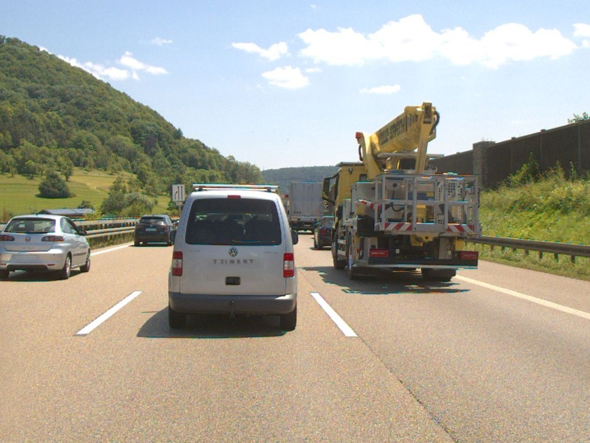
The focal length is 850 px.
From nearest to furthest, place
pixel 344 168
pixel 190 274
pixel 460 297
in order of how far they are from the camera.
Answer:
pixel 190 274, pixel 460 297, pixel 344 168

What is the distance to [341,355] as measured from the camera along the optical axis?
30.3ft

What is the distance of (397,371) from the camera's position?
8502 millimetres

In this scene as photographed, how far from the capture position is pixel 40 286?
1742 cm

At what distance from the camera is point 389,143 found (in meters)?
21.2

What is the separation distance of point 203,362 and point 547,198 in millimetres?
32976

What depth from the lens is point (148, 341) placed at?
1010 centimetres

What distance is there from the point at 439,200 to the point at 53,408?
39.7 ft

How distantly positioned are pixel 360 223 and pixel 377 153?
5024 mm

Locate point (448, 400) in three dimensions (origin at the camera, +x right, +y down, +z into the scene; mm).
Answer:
(1264, 1412, 7122)

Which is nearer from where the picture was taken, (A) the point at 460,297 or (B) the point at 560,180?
(A) the point at 460,297

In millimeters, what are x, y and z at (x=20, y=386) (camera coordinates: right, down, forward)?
(-2462, 1406, 7536)

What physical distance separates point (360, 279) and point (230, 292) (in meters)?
9.78

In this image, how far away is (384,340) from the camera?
1043 centimetres

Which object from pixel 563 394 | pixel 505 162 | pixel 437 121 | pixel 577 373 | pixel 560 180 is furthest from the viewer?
pixel 505 162

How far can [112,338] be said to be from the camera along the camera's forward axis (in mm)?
10313

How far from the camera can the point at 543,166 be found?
46154mm

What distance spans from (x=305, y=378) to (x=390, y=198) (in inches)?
474

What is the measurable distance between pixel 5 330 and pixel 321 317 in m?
4.52

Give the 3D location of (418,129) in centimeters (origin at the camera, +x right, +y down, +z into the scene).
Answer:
(261, -186, 1825)

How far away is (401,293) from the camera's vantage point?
55.1ft

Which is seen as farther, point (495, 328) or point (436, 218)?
point (436, 218)
